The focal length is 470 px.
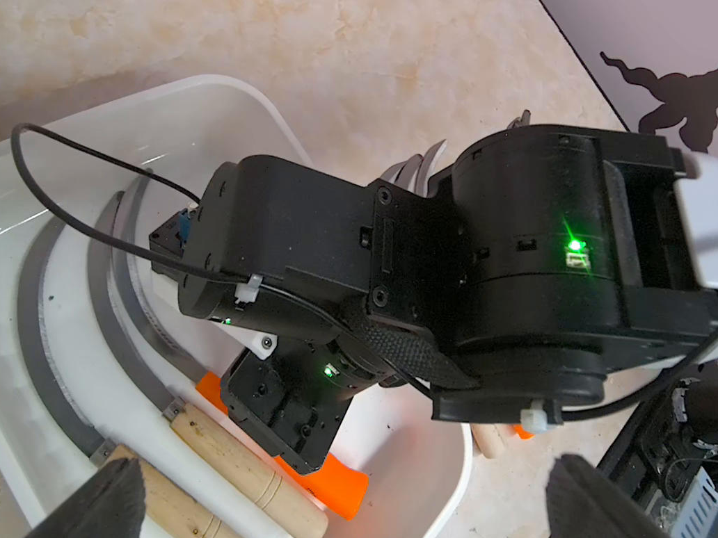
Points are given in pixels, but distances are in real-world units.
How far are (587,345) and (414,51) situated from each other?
487 millimetres

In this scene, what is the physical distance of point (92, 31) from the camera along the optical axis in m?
0.385

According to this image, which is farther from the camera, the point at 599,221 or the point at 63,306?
the point at 63,306

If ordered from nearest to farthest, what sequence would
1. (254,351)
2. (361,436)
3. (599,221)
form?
(599,221) < (254,351) < (361,436)

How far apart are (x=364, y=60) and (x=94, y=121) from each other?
12.27 inches

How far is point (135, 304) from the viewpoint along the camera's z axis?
34.4 cm

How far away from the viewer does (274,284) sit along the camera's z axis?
15.4 centimetres

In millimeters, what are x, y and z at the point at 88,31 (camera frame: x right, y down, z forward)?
(-239, -196, 383)

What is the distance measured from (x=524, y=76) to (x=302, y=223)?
58.4 cm

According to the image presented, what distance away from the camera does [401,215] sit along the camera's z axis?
0.178 m

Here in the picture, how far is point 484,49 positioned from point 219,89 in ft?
1.331

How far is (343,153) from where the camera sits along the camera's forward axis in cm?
46.7

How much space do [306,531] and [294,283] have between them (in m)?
0.247

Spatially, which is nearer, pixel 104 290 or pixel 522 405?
pixel 522 405

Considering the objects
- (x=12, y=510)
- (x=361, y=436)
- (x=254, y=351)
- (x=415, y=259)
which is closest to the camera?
(x=415, y=259)

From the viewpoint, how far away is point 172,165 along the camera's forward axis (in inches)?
14.94

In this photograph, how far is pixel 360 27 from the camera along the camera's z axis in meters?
0.524

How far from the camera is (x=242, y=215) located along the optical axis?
153 mm

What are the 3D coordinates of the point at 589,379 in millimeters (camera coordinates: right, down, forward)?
(71, 31, 152)

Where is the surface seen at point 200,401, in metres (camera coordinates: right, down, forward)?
(-0.117, 0.089, 0.348)

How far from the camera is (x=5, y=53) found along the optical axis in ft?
1.145

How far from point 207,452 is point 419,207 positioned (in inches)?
9.40

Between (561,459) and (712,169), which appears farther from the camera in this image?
(712,169)
